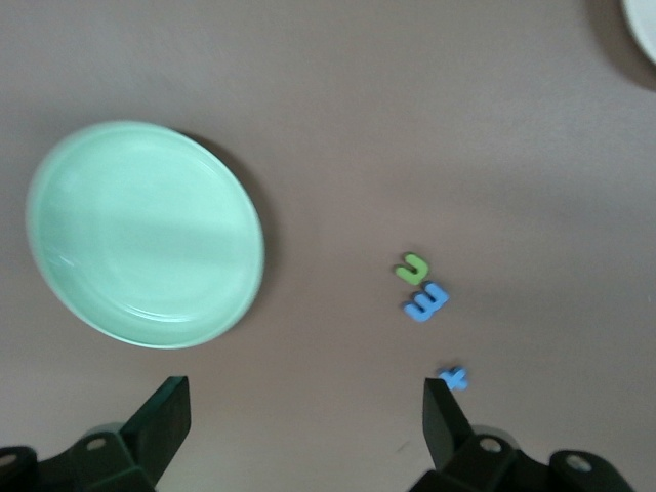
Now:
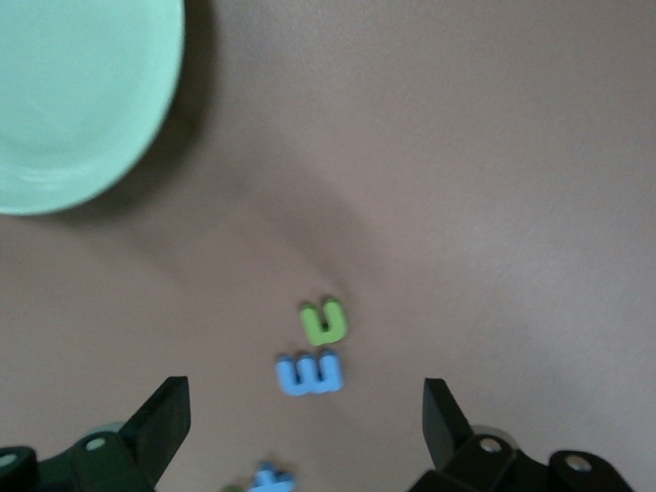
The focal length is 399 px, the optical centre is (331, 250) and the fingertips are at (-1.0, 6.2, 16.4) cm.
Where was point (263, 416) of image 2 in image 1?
[419, 343]
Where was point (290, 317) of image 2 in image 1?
[392, 279]
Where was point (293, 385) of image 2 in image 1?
[422, 314]
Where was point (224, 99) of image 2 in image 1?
[278, 204]
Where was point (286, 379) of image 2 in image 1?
[415, 313]
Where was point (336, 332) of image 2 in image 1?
[423, 269]
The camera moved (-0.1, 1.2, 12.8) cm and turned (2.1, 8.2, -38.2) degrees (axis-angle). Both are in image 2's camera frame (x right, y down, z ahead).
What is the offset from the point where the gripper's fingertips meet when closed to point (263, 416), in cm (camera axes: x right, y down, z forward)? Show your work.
Same point in image 1: (419, 343)
Lens distortion: small
Corrected for the turn = (419, 343) rotated by (-2.1, -8.2, 38.2) degrees = (285, 373)
Shift in y = 373 - 416 = -43 px
Pixels from centre = 373 - 250 = 123 px
Depth = (focal length * move down - pixels from centre * move ahead) / shift = (399 * 1.2 - 123 * 12.8) / (-43) = (478.8 - 1574.4) / (-43) = -1095.6 / (-43) = 25.5 cm
Right of the camera = (x - centre x) * depth / focal length = (263 - 331) * 25.5 / 399 = -4.3 cm
Down from the camera = (y - centre y) * depth / focal length = (416 - 250) * 25.5 / 399 = 10.6 cm
Offset = (right, down, depth) - fingertips = (-4.3, 10.6, 25.5) - (-1.0, 6.2, 16.4) = (-3.3, 4.4, 9.1) cm
Would closing now pinch that exact spot? no
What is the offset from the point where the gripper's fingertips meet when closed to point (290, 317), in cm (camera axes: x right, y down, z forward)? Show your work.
Same point in image 1: (392, 279)
Lens distortion: small
Corrected for the turn = (392, 279) rotated by (-2.1, -8.2, 38.2) degrees = (303, 306)
Shift in x = 303 - 290 = 13 px
Pixels from centre = 303 - 331 = -28 px
Depth = (focal length * move right - pixels from centre * move ahead) / shift = (399 * (-0.1) - (-28) * 12.8) / 13 = (-39.9 - (-358.4)) / 13 = 318.5 / 13 = 24.5 cm
Right of the camera = (x - centre x) * depth / focal length = (290 - 331) * 24.5 / 399 = -2.5 cm
Down from the camera = (y - centre y) * depth / focal length = (317 - 250) * 24.5 / 399 = 4.1 cm
Offset = (right, down, depth) - fingertips = (-2.5, 4.1, 24.5) - (-1.0, 6.2, 16.4) = (-1.5, -2.1, 8.1) cm
Would closing now pinch that exact spot? no
